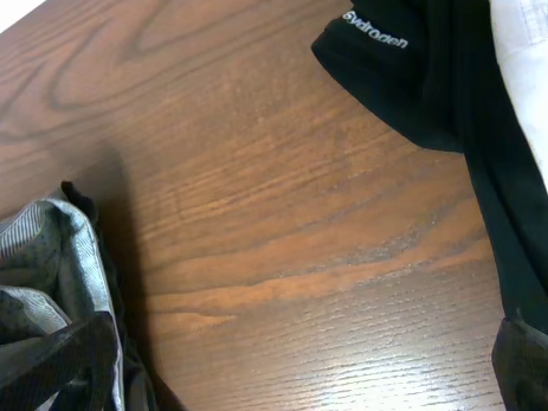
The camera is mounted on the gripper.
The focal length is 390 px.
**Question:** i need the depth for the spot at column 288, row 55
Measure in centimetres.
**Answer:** ~27.9 centimetres.

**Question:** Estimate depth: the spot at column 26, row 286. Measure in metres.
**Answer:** ~0.326 metres.

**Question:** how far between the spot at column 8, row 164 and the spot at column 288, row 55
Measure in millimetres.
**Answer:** ~320 millimetres.

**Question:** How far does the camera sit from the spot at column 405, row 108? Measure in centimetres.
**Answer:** ~22.9 centimetres.

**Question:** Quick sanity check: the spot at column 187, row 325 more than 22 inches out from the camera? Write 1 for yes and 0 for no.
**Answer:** 0

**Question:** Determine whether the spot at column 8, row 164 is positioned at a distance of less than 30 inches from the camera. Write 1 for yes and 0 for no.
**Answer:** 1

